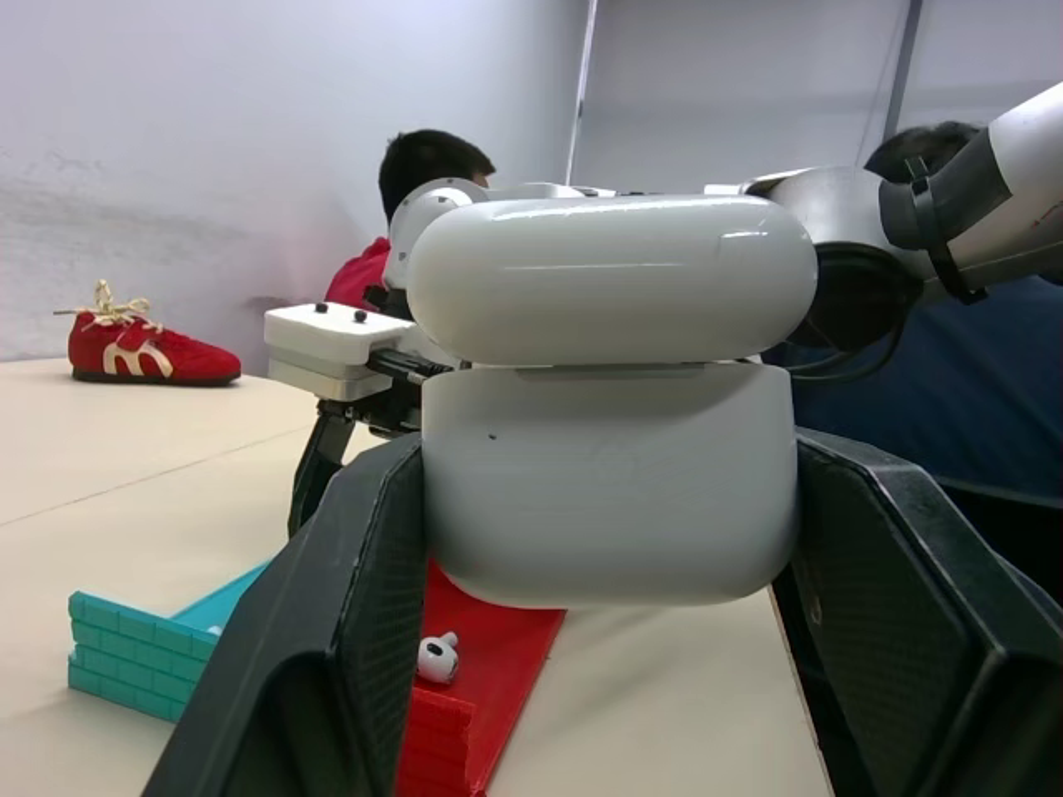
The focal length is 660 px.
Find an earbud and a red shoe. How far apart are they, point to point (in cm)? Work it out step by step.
Earbud: at (437, 656), depth ≈ 24.6 cm
Red shoe: at (117, 347), depth ≈ 71.3 cm
Gap across the image ≈ 44.7 cm
Depth gap = 71.3 - 24.6 = 46.7 cm
Total distance = sqrt(gap across the image^2 + depth gap^2) = sqrt(44.7^2 + 46.7^2) = 64.6 cm
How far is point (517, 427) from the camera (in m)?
0.087
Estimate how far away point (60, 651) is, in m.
0.237
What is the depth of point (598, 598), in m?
0.086
